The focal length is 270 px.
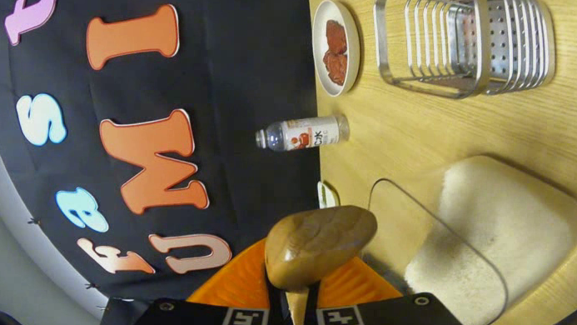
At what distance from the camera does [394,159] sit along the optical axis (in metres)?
0.389

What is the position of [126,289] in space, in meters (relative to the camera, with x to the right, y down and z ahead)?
(-0.732, 0.719, 0.944)

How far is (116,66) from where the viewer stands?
23.46 inches

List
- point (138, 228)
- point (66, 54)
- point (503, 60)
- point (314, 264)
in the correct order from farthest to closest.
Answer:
point (138, 228) → point (66, 54) → point (503, 60) → point (314, 264)

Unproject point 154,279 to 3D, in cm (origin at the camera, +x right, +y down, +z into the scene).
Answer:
(-56.3, 60.3, 94.8)

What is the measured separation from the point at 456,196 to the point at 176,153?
735 mm

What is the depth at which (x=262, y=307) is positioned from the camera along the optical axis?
3.42 inches

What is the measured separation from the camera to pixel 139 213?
31.97 inches

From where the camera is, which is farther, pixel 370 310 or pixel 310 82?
pixel 310 82

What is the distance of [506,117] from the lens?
0.167m

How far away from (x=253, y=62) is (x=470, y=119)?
1.971ft

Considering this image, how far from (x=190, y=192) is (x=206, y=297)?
0.789 meters

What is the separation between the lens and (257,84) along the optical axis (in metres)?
0.708

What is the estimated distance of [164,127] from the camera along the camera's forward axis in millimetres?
712

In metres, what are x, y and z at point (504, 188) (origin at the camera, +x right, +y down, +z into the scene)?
(0.174, 0.035, 0.164)

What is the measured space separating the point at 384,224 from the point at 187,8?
0.748 meters

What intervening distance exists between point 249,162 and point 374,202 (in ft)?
1.445

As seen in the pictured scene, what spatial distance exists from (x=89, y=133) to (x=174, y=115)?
1.002 ft

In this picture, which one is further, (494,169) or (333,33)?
(333,33)

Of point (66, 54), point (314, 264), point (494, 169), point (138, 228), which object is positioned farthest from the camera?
point (138, 228)

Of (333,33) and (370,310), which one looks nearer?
(370,310)

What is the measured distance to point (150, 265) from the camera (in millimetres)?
912

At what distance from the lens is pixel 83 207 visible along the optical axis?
2.461ft
